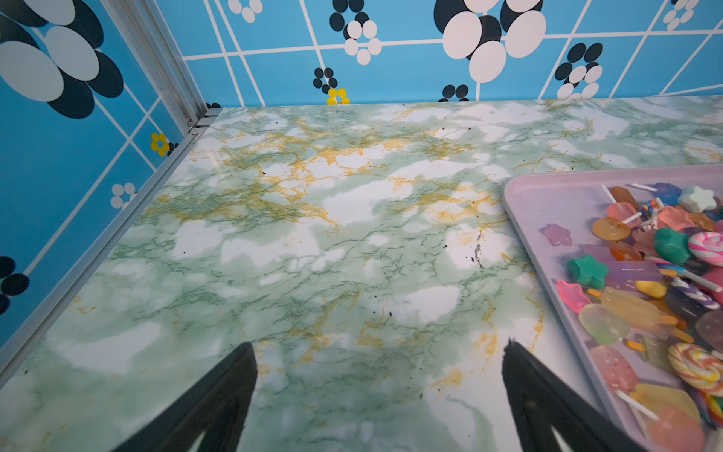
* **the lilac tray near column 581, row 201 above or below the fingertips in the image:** above
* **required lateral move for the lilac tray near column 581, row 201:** right
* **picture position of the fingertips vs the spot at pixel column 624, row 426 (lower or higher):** higher
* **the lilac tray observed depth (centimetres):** 24.6
